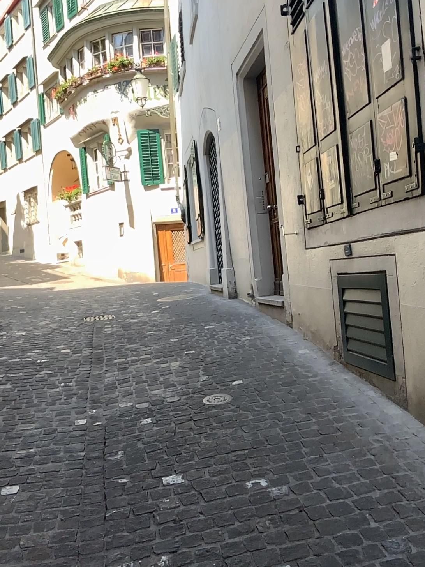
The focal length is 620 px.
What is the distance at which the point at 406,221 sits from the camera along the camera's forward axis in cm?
320

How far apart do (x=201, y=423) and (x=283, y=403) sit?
0.53m

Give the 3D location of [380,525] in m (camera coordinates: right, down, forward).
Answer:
(0.64, 0.92, 2.36)

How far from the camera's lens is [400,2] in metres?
2.92

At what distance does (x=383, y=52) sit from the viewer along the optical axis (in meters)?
3.20

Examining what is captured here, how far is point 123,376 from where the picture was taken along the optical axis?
476 centimetres

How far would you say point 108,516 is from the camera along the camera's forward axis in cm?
268

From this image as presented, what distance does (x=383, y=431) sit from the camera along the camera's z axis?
3.20 metres

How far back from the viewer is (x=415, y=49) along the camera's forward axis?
2839 mm

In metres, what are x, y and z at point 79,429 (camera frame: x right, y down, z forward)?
(-0.78, 0.85, 3.72)

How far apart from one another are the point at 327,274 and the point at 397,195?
1.41 metres

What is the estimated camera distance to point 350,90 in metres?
3.75

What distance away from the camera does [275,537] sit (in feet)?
7.80

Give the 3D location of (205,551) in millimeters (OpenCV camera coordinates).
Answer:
(-27, 995, 2343)

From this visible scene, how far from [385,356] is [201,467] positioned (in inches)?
52.2

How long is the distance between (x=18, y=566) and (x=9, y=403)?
202 cm
